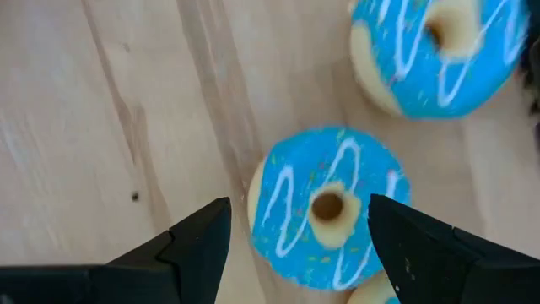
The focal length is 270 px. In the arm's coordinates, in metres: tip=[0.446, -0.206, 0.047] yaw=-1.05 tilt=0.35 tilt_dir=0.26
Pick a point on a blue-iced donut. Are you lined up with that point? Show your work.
Blue-iced donut: at (326, 212)
Going straight down, the gripper lands at: (290, 195)
Error right in the picture ≈ 0.020 m
Error up in the picture ≈ -0.010 m
Picture right, in the arm's axes = (cos(yaw), sin(yaw)) = (cos(-1.05), sin(-1.05)) = (0.498, -0.867)
Picture up, in the arm's axes = (-sin(yaw), cos(yaw)) = (0.867, 0.498)
Move = error right × picture right + error up × picture up = 0.020 × (0.498, -0.867) + (-0.010) × (0.867, 0.498) = (0.001, -0.022) m
Target = tip + move = (0.446, -0.206) + (0.001, -0.022) = (0.447, -0.228) m
Distance to move = √(0.001² + (-0.022)²) = 0.022 m
Lined up (within 0.02 m)? 0.022 ≥ 0.02, so no
